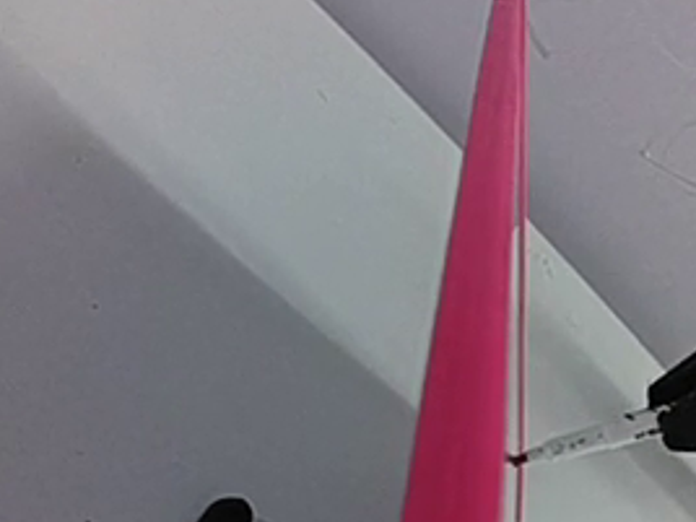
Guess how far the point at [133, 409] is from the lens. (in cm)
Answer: Somewhere near 33.7 centimetres.
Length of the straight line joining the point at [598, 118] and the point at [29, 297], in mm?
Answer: Best guess: 540 millimetres.
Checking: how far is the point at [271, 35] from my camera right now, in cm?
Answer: Roughly 65.6 centimetres from the viewpoint.
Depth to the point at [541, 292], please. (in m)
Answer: 0.681 metres from the camera.
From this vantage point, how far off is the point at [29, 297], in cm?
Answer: Depth: 33.9 centimetres.
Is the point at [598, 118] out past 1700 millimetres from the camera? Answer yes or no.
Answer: no
